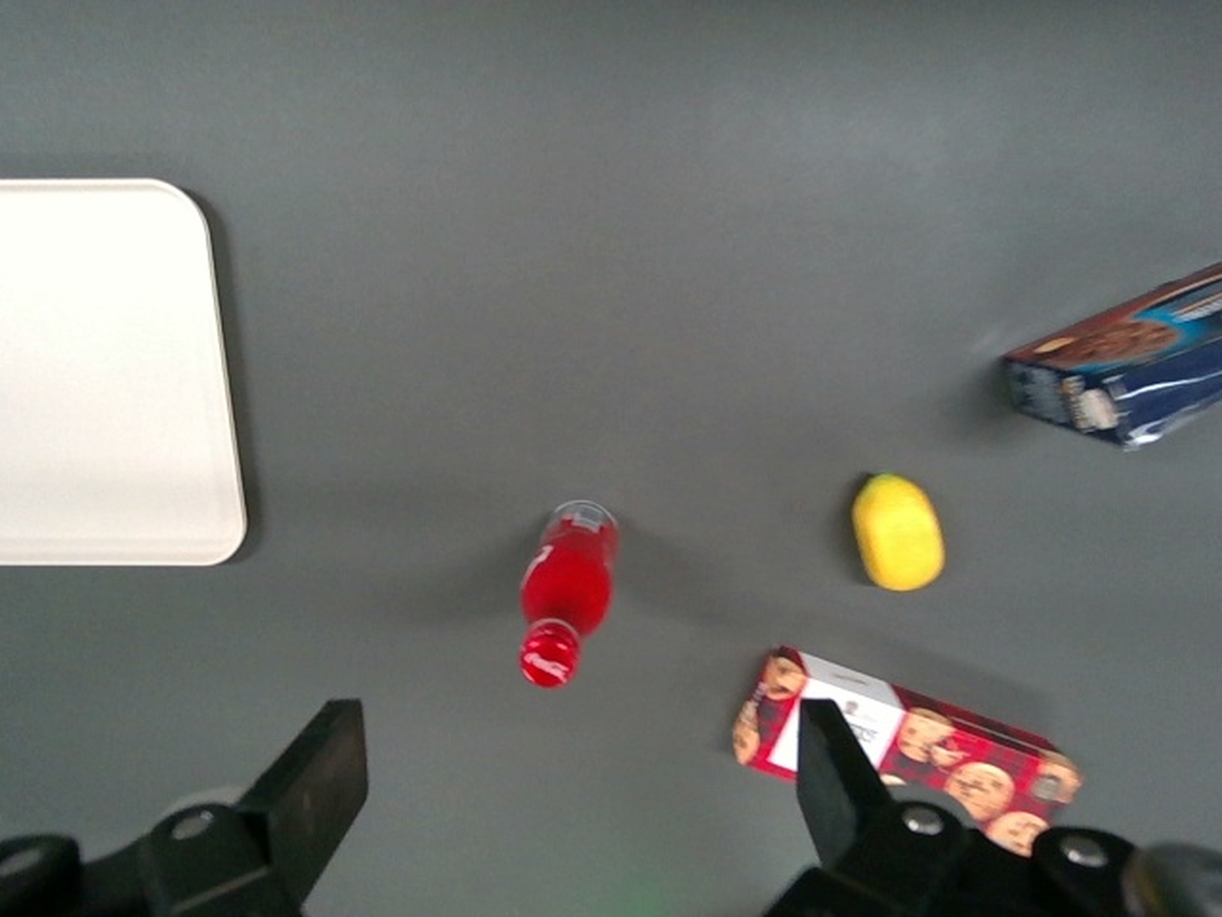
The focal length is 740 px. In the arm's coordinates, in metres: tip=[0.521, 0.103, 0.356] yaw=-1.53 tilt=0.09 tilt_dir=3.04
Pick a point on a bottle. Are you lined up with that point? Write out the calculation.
Bottle: at (566, 583)
Spot straight below the gripper: (615, 419)
Offset right in the picture ≈ -0.025 m
Offset up in the picture ≈ -0.070 m
Picture right, in the arm's axes = (cos(yaw), sin(yaw)) = (cos(-1.53), sin(-1.53)) = (0.041, -0.999)
Picture up, in the arm's axes = (-sin(yaw), cos(yaw)) = (0.999, 0.041)
Move = offset right × picture right + offset up × picture up = -0.025 × (0.041, -0.999) + (-0.070) × (0.999, 0.041) = (-0.071, 0.022) m
New position = tip + move = (0.521, 0.103) + (-0.071, 0.022) = (0.450, 0.125) m
Length of the move = √((-0.071)² + 0.022²) = 0.074 m
Lined up (within 0.02 m)? 0.074 ≥ 0.02, so no
